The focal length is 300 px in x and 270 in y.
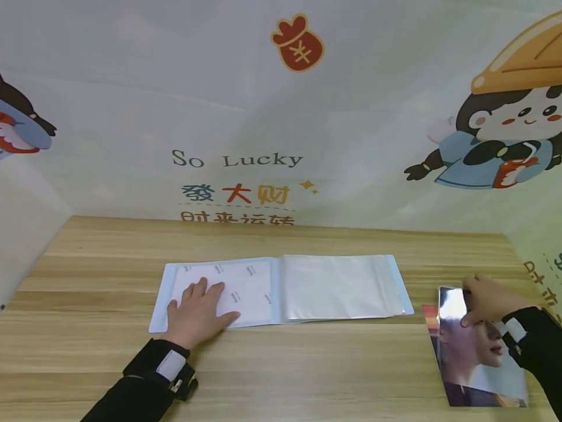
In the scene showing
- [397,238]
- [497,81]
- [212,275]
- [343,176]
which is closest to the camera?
[497,81]

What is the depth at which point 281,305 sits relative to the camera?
547mm

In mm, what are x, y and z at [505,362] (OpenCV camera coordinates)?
(378, 284, 475)

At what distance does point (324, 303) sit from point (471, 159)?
0.383 meters

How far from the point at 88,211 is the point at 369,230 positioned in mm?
598

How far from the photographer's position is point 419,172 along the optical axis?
20.34 inches

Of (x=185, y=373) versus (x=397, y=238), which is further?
(x=397, y=238)

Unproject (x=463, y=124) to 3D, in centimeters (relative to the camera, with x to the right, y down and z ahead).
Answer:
(27.2, -14.4, 42.6)

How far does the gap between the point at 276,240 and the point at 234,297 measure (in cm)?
15.7

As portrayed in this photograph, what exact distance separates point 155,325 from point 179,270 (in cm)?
11.5

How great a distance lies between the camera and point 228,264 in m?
0.614

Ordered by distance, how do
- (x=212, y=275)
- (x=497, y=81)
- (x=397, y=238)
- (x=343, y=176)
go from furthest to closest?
(x=397, y=238), (x=212, y=275), (x=343, y=176), (x=497, y=81)

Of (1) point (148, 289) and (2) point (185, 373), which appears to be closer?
(2) point (185, 373)

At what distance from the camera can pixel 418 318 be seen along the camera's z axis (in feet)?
1.772

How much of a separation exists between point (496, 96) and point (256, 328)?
544 mm

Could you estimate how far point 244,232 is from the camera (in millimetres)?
679

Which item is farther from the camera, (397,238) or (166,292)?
(397,238)

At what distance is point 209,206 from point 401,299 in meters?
0.440

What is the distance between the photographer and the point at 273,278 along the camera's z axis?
1.919 feet

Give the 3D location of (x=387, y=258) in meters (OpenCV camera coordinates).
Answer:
(0.229, 0.112, 0.630)

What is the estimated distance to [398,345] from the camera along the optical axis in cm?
49.9

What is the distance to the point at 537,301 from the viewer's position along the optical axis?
562 millimetres

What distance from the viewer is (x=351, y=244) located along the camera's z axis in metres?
0.651
